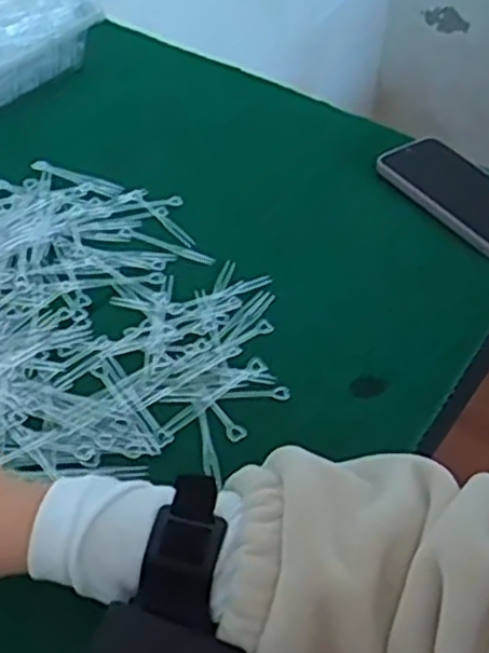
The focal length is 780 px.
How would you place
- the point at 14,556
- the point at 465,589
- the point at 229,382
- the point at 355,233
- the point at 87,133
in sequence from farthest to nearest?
the point at 87,133 > the point at 355,233 > the point at 229,382 > the point at 14,556 > the point at 465,589

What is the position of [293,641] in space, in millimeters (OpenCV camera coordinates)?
(24, 152, 375)

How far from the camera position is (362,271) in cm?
68.9

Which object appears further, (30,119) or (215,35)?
(215,35)

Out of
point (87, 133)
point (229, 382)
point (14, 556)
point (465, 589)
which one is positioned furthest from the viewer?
point (87, 133)

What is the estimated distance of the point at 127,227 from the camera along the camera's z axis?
2.108 ft

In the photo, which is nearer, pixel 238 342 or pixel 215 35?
pixel 238 342

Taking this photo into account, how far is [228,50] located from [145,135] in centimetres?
53.0

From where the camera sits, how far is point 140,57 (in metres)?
0.81

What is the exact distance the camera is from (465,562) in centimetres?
33.8

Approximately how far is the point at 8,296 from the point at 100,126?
28.3cm

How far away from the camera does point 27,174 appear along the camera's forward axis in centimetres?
68.8

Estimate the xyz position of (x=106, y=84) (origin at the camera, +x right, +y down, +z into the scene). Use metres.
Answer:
(-0.139, -0.245, 0.806)

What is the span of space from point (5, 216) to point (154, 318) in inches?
6.59

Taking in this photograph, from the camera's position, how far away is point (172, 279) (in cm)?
59.9

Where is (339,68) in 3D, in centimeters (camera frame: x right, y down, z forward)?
(17.7, -47.9, 145.1)

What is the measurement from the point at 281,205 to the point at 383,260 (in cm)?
11.4

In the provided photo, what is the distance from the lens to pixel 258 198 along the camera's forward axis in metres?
0.73

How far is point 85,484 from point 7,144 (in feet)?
1.67

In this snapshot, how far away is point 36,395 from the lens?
51.7 centimetres

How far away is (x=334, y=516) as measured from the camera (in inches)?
14.74

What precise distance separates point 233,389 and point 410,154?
0.30 metres

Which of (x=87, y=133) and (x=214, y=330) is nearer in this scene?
(x=214, y=330)
